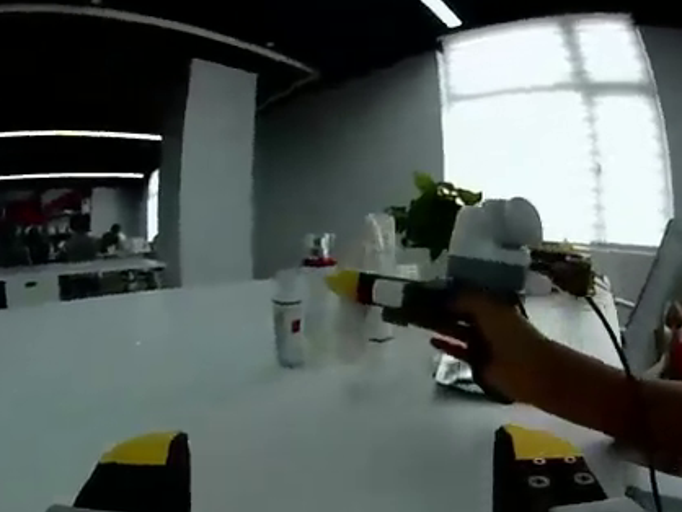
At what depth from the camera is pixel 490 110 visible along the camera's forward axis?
2.245 m

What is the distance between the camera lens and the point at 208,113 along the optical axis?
8.922 feet

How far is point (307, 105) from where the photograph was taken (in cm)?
349.6

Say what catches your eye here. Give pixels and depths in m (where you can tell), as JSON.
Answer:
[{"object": "white bottle", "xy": [289, 318], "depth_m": 0.411}, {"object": "desk", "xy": [39, 405]}]

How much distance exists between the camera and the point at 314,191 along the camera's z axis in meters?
3.446

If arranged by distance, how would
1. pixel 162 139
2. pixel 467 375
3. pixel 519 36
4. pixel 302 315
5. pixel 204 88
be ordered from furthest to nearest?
pixel 162 139 → pixel 204 88 → pixel 519 36 → pixel 302 315 → pixel 467 375

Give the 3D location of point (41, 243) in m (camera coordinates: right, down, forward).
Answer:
(-3.524, -0.220, 2.944)

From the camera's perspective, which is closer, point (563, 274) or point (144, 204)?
point (563, 274)

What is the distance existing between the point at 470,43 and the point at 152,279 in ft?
11.189

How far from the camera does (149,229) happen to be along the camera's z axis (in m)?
4.275

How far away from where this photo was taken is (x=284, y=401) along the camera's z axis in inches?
12.56

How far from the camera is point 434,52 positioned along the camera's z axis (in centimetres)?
244.0

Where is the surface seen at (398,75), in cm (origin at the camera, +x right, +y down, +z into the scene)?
(50.7, -157.7, 270.0)

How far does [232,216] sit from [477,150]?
2.106 metres

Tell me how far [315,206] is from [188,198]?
1279 mm

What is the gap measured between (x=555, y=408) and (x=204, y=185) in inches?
116.55

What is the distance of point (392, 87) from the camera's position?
275.7 centimetres
